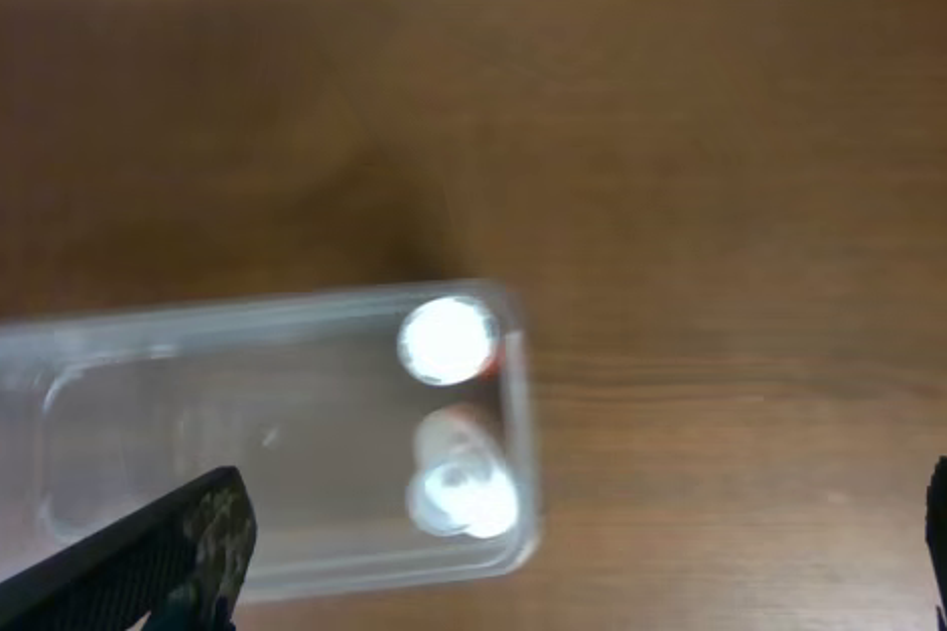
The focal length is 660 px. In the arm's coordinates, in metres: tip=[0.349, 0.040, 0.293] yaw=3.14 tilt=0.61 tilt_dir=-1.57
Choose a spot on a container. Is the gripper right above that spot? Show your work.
Container: pixel (89, 410)
Spot straight below the gripper: (567, 413)
Gap right in the picture ≈ -0.293 m
Gap up in the picture ≈ -0.001 m
Picture right, in the arm's axes = (cos(yaw), sin(yaw)) = (cos(3.14), sin(3.14)) = (-1.000, 0.002)
Picture up, in the arm's axes = (-sin(yaw), cos(yaw)) = (-0.002, -1.000)
Move = gap right × picture right + gap up × picture up = -0.293 × (-1.000, 0.002) + (-0.001) × (-0.002, -1.000) = (0.293, 0.000) m
Goal = tip + move = (0.349, 0.040) + (0.293, 0.000) = (0.642, 0.040) m
Distance to move = √(0.293² + 0.000²) = 0.293 m
Lined up (within 0.02 m)? 0.293 ≥ 0.02, so no
